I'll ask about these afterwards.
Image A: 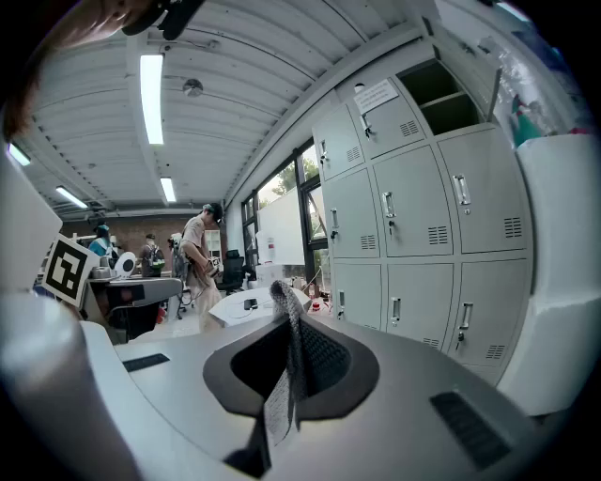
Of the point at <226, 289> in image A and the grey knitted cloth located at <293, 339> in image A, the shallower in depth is the grey knitted cloth located at <293, 339> in image A.
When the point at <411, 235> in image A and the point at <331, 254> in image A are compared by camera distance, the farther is the point at <331, 254> in image A.
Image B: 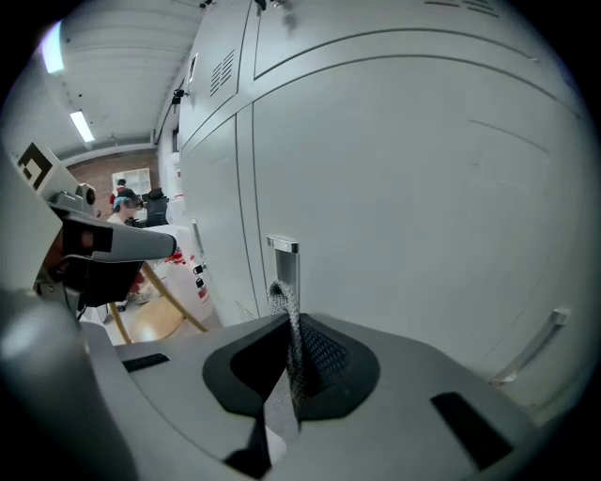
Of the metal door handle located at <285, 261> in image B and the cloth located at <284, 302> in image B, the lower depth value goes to the cloth.
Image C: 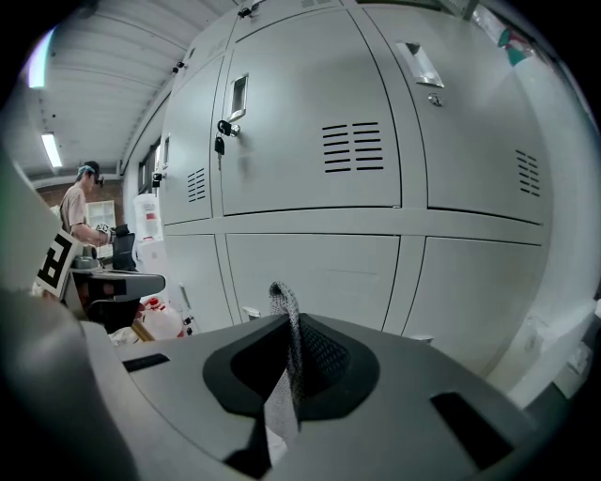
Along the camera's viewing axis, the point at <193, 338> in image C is 5.3cm out.
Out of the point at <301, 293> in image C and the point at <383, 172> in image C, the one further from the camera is the point at <301, 293> in image C.
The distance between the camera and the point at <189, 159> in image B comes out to 23.4cm.
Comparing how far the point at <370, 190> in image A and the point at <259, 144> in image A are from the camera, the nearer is the point at <370, 190> in image A.
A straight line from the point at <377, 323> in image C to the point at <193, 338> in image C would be 21.0cm long.
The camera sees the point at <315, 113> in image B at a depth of 8.4cm.
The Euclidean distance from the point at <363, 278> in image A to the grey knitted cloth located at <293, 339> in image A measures 64.1cm.
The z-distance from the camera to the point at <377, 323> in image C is 16.8cm.
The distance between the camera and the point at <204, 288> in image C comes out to 29.7cm.
